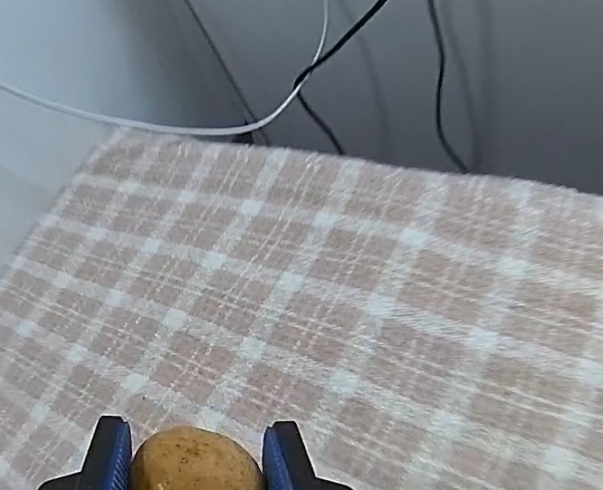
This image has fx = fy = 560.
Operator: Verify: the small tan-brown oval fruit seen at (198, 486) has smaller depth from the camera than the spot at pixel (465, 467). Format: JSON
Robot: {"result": true}
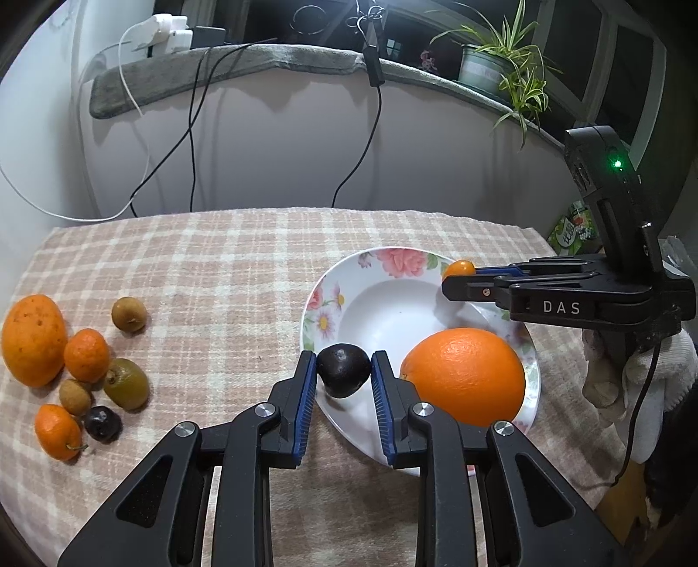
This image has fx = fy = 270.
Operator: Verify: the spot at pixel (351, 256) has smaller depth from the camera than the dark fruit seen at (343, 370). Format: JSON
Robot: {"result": false}
